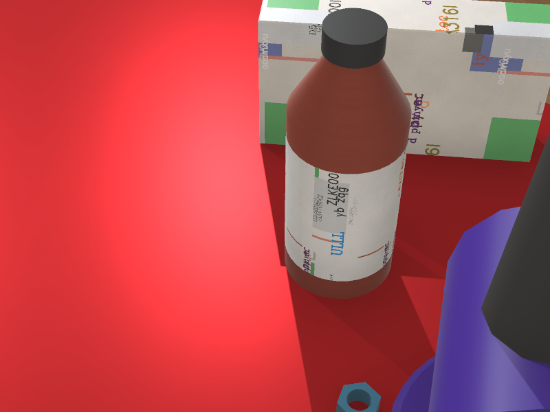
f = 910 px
In terms of distance to the camera, which is greater: the spot at (x=491, y=265) or the bottle @ (x=345, y=161)? Answer in JSON.

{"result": "bottle @ (x=345, y=161)"}

Work out which of the nut @ (x=358, y=395) and the spot at (x=254, y=12) is closer to the camera. Answer in JSON.

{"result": "nut @ (x=358, y=395)"}

So how far away from us is the spot at (x=476, y=385) in this picture in cm? Answer in JSON.

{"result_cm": 32.1}

closer one? the spot at (x=355, y=0) / the spot at (x=394, y=189)
Answer in JSON.

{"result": "spot at (x=394, y=189)"}

